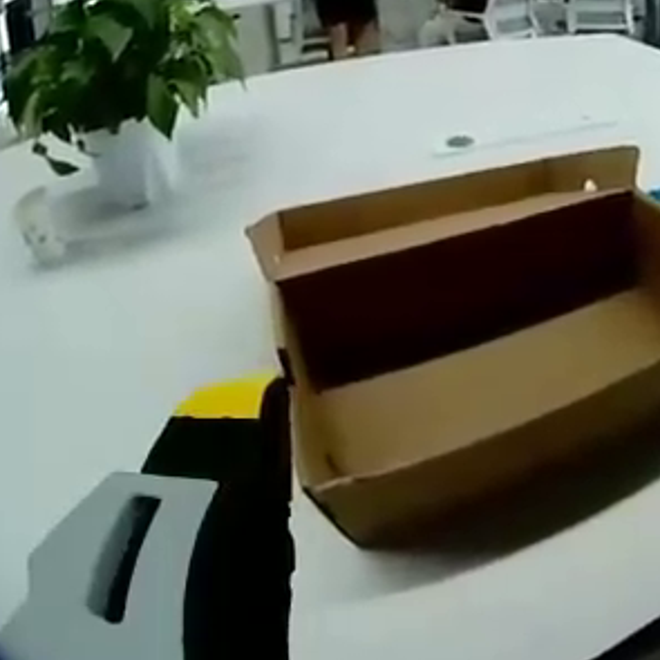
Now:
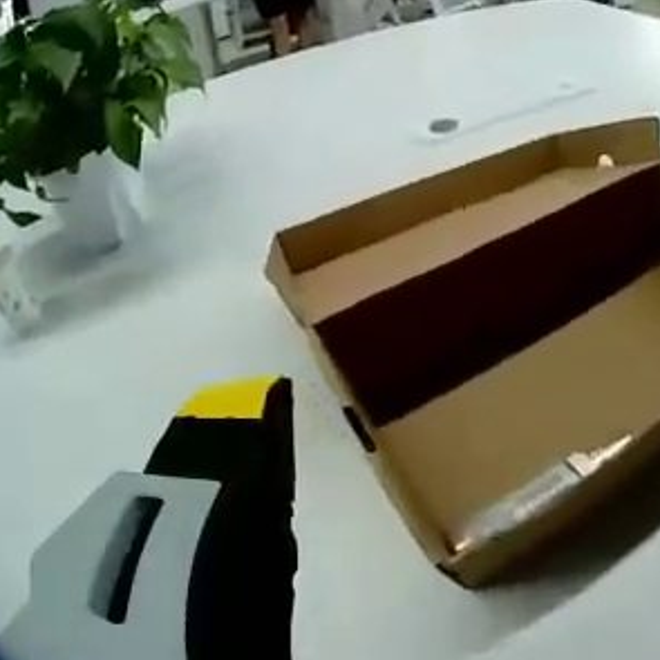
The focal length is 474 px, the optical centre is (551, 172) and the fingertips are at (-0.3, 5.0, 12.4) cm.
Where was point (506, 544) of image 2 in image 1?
[375, 493]
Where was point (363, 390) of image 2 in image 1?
[311, 347]
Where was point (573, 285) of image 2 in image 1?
[533, 294]
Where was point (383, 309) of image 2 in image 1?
[345, 281]
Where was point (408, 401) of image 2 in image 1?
[358, 370]
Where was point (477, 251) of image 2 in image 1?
[436, 244]
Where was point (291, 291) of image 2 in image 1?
[272, 254]
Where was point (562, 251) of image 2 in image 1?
[522, 259]
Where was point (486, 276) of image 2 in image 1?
[449, 271]
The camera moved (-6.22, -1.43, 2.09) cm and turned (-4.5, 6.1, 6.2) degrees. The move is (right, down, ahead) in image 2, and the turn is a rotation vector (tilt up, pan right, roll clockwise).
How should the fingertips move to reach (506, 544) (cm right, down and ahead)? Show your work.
Same point in image 1: (375, 493)
Lens distortion: too large to triangulate
Depth by eye ≈ 15.9 cm
Right of the camera ≈ -2.0 cm
Down from the camera ≈ 16.3 cm
Offset = (right, down, depth) - fingertips = (-2.0, 16.3, 15.9) - (-0.3, 5.0, 12.4) = (-1.7, 11.3, 3.5) cm
Between the fingers? no
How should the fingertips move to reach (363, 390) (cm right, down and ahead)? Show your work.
Same point in image 1: (311, 347)
Lens distortion: too large to triangulate
Depth by eye ≈ 26.4 cm
Right of the camera ≈ -12.1 cm
Down from the camera ≈ 14.1 cm
Offset = (right, down, depth) - fingertips = (-12.1, 14.1, 26.4) - (-0.3, 5.0, 12.4) = (-11.8, 9.1, 14.0) cm
Between the fingers? no
